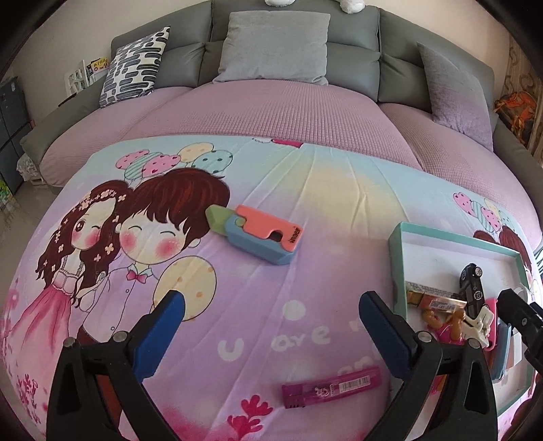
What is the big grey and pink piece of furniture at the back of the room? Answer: A sofa.
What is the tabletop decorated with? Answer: It has cartoon girls with dark hair, along with cupcakes, dots and paw prints.
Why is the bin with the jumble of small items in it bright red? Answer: The bin isn't red; it is white inside with a green rim.
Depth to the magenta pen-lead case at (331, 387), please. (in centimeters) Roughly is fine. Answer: 12 cm
